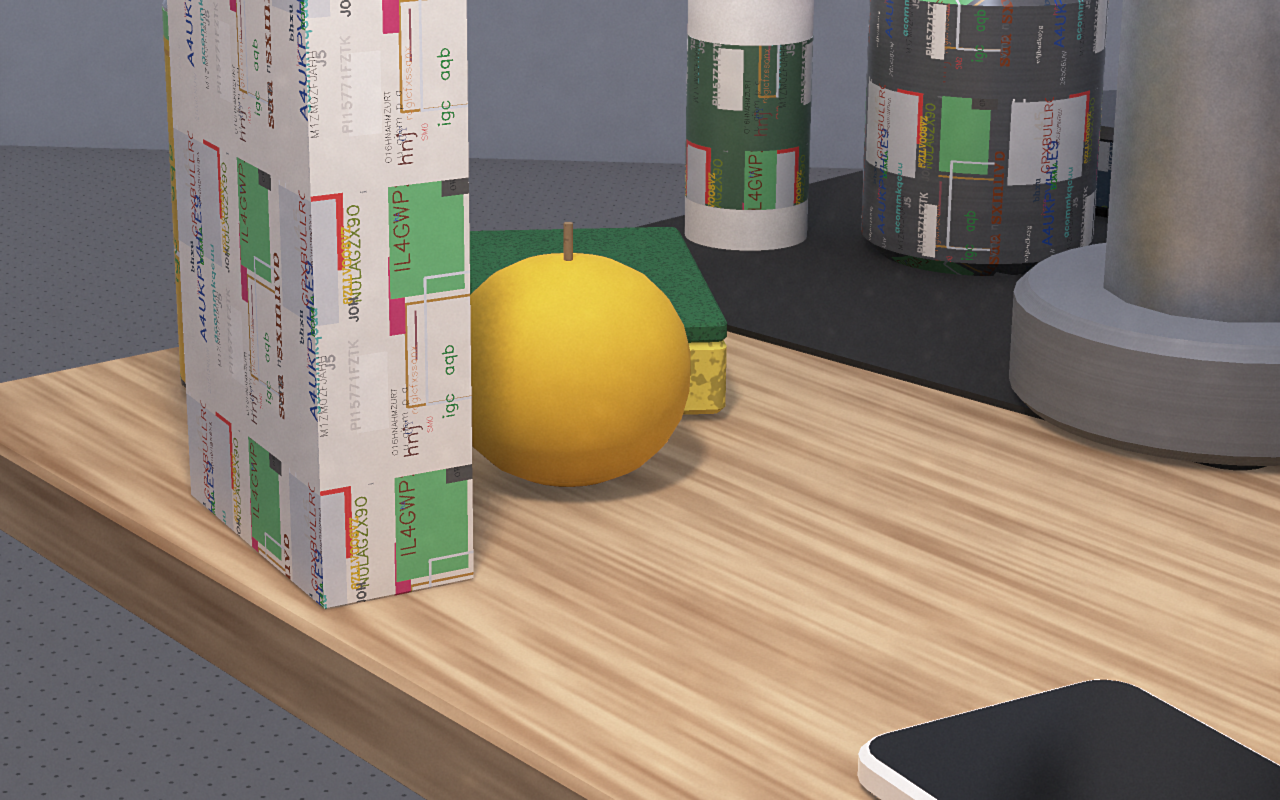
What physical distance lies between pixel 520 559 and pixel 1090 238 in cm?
34.1

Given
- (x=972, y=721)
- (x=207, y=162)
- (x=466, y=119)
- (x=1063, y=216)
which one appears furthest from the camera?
(x=1063, y=216)

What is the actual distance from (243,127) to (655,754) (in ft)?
0.61

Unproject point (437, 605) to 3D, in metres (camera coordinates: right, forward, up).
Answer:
(-0.049, 0.625, -0.050)

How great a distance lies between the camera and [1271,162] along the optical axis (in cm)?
71.4

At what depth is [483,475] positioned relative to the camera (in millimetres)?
713

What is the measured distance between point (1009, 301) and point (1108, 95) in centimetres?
19.0

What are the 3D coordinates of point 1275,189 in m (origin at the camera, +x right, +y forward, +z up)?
(0.176, 0.717, 0.058)

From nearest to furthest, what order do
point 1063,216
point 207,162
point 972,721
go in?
point 972,721 → point 207,162 → point 1063,216

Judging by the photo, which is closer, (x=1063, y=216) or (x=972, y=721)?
(x=972, y=721)

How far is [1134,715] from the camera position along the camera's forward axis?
550 millimetres

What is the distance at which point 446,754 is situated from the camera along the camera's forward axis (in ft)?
1.88

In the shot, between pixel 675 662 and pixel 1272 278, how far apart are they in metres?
0.23

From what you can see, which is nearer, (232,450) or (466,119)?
(466,119)

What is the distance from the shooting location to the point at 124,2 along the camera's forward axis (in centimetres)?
405.9

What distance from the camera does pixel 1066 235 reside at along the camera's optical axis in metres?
0.90

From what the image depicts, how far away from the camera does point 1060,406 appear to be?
2.426 ft

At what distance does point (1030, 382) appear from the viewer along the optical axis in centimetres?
75.3

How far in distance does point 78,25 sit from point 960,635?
3.65 m

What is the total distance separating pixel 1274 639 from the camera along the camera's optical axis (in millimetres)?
610

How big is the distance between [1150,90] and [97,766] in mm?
1494

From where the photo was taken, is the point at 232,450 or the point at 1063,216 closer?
the point at 232,450

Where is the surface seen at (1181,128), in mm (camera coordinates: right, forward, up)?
(151, 719, 76)
